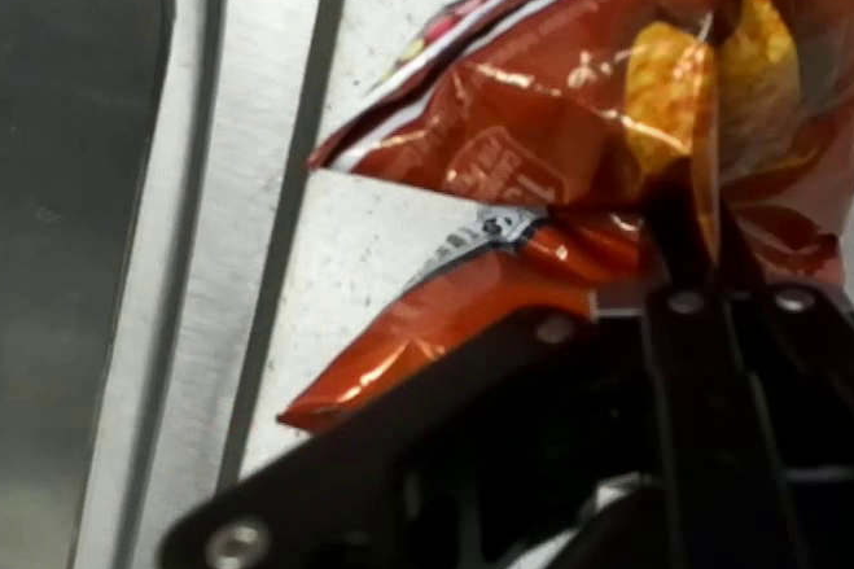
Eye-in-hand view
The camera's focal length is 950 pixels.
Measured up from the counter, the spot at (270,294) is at 0 inches.
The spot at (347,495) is 7 inches above the counter.
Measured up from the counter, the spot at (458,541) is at 7 inches.
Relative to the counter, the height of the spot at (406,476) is 7 inches.
